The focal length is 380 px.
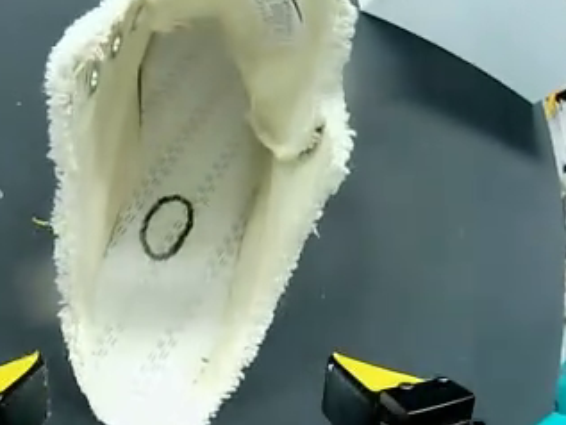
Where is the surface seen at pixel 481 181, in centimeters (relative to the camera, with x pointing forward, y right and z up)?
(30.1, 17.8, 2.8)

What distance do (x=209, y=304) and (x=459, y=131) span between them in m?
0.257

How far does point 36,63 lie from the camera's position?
16.3 centimetres

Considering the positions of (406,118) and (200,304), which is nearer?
(200,304)

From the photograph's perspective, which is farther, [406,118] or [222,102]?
[406,118]

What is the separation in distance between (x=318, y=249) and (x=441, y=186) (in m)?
0.126

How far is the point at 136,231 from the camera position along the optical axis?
0.532ft

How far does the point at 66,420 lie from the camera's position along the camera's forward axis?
14.1cm

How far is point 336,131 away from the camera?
107mm

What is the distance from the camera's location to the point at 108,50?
0.314 feet

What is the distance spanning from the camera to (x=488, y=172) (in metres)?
0.310

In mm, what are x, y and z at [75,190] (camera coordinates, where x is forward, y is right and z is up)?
(95, -58, 7)

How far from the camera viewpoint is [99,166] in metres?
0.116

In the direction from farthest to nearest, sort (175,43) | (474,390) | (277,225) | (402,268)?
(474,390), (402,268), (175,43), (277,225)

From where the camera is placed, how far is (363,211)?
0.234m

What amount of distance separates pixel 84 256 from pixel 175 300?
0.058m

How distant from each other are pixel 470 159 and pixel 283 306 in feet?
0.707
